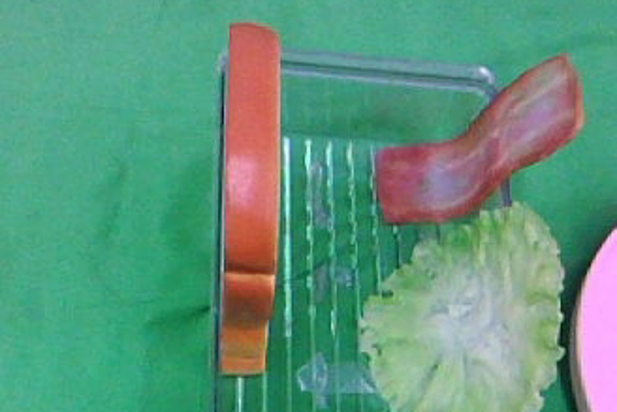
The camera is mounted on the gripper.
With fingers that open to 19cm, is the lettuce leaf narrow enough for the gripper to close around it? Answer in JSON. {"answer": true}
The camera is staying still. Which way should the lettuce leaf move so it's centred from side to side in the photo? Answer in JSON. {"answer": "left"}
